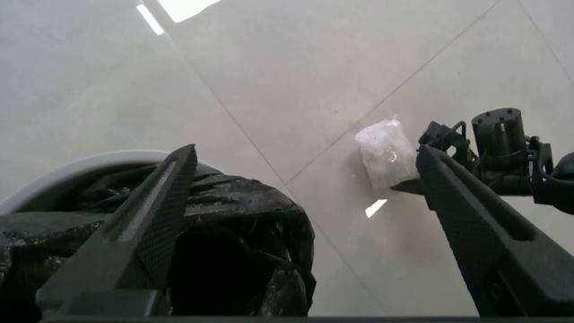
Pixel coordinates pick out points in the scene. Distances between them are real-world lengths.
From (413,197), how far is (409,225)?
55 mm

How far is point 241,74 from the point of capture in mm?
512

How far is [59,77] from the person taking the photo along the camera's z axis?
433 millimetres

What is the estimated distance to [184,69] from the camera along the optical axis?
48.5cm

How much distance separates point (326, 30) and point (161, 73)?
0.32 m

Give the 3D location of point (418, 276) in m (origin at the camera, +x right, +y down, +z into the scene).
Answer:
(0.260, 0.223, 0.563)

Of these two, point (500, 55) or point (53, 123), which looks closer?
point (53, 123)

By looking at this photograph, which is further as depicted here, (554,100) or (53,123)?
(554,100)

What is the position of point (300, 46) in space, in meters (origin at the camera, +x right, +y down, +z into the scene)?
(0.031, -0.218, 0.550)

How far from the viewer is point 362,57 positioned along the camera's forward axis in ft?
1.92

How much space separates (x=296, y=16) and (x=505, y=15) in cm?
56.2

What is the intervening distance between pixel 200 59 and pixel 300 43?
0.616 feet

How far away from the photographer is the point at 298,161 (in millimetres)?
524

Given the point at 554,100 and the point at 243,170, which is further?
the point at 554,100

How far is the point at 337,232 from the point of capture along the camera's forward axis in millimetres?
528

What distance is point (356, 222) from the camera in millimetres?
541

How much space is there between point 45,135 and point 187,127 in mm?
200

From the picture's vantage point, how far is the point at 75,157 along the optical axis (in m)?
0.43

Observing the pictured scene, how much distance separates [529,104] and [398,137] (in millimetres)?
458

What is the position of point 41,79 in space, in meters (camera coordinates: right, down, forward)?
(-0.359, -0.122, 0.427)

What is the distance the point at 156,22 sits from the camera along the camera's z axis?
480 mm
